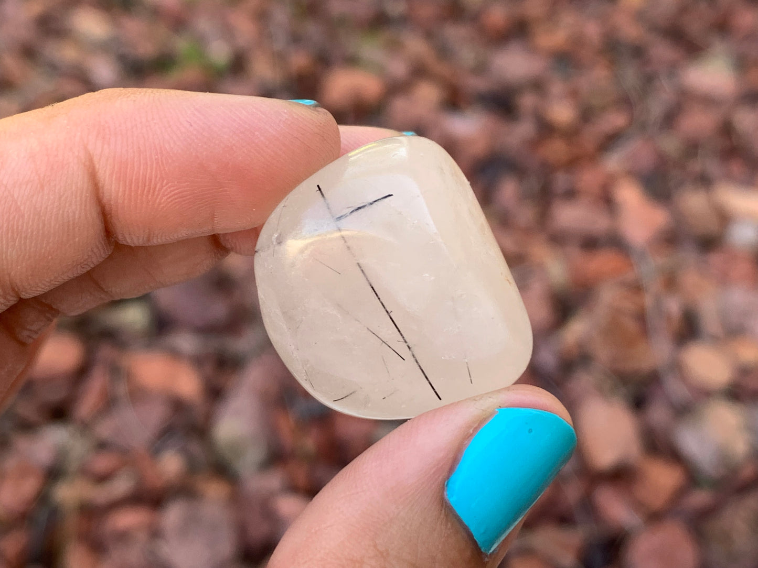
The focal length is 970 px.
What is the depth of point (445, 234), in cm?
9.3
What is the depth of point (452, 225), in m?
0.094
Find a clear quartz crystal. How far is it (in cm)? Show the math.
Pixel: (390, 284)
Endpoints: (317, 173), (462, 397)
Apparent span = sqrt((462 - 317)^2 + (397 - 173)^2) = 267 px
Actual span: about 2.6 cm
Distance from the camera = focal length * actual span / apparent span = 970 * 2.6 / 267 = 9.4 cm
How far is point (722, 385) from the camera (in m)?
0.128
